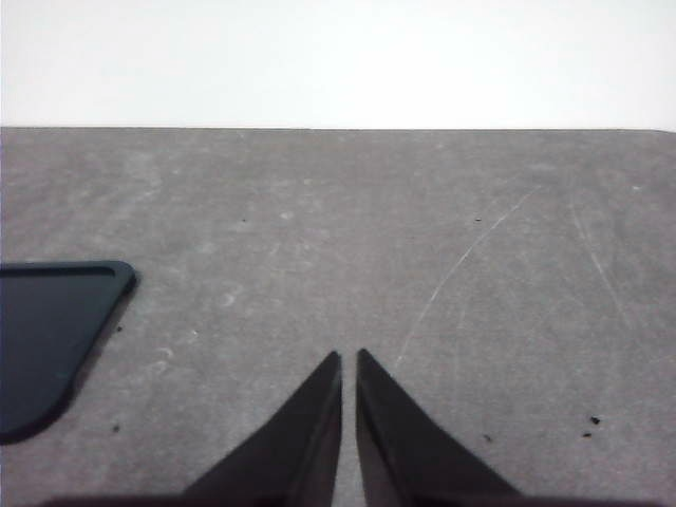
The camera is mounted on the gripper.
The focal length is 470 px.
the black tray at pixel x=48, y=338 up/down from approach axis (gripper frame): Down 9 centimeters
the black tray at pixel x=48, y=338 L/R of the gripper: Left
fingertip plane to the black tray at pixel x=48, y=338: 16 centimeters
